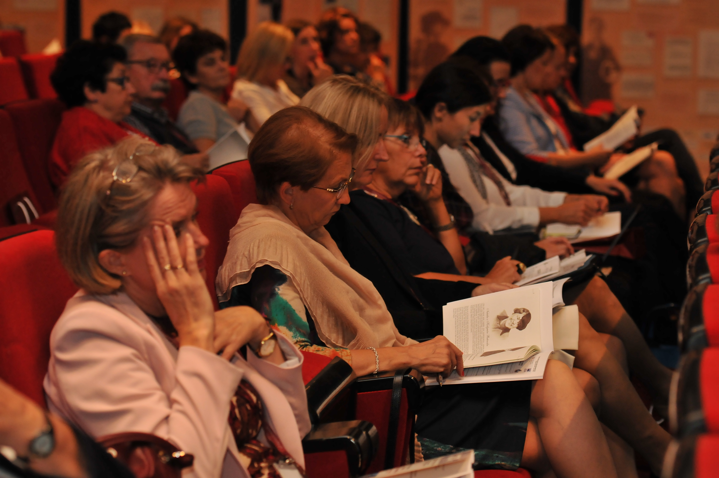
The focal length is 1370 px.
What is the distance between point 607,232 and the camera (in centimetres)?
567

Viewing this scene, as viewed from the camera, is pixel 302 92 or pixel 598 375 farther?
pixel 302 92

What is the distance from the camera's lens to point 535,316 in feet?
11.1

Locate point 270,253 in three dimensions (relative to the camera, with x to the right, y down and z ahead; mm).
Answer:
(-200, 32, 3066)

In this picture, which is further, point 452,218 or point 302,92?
point 302,92

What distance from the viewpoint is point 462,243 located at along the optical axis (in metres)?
5.30

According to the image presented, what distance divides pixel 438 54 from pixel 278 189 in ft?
31.3

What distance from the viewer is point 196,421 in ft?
7.03

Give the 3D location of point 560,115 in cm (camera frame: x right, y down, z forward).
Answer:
(147, -90, 1007)

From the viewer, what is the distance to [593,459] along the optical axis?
10.1 feet

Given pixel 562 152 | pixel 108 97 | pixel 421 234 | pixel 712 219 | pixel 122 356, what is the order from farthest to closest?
pixel 562 152, pixel 108 97, pixel 421 234, pixel 712 219, pixel 122 356

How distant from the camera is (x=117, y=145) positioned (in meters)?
2.41

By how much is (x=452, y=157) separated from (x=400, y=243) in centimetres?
171

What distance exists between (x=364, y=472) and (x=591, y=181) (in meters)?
4.89

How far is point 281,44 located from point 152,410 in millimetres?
6206

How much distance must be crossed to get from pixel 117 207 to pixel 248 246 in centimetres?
84

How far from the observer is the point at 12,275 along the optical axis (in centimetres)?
229

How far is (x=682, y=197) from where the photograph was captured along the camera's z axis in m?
8.30

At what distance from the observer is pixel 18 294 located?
7.54 feet

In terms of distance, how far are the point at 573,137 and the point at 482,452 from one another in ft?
23.9

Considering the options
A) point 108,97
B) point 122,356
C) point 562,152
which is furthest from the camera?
point 562,152

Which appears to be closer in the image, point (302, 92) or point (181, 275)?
point (181, 275)

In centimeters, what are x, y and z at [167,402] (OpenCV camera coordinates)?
(-31, 26, 221)
